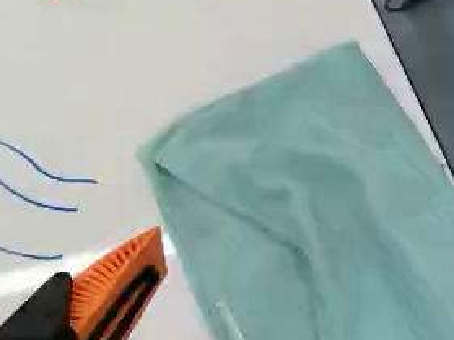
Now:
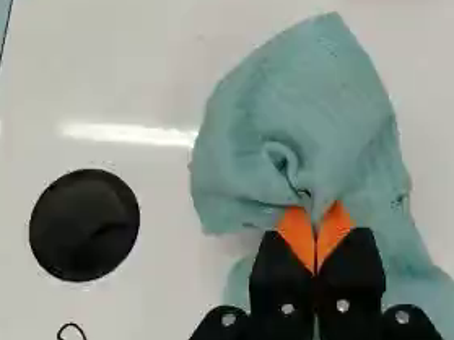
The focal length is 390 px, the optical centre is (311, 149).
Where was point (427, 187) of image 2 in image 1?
[140, 153]
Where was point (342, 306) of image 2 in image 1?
moved
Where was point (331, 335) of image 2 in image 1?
on the gripper
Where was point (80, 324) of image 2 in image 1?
out of view
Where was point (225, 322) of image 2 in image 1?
on the gripper
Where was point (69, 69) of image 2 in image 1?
out of view
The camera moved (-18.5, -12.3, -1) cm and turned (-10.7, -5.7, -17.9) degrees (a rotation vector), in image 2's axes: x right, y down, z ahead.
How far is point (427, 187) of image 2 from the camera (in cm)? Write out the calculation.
Match in image 1: (140, 153)
Lens distortion: small
Without the rotation = (140, 153) rotated by (10.7, 5.7, 17.9) degrees = (198, 35)
Shift in x = 198 - 427 = -229 px
Pixels from centre = 198 - 311 = -113 px
Depth = (focal length · move right - pixels from centre · move ahead) / shift = (390 · (-18.5) - (-113) · (-1)) / (-229) = (-7215 - 113) / (-229) = -7328 / (-229) = 32.0 cm
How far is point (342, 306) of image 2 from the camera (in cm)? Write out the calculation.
Match in image 1: it moved, so can't triangulate
Estimated depth ≈ 12.9 cm
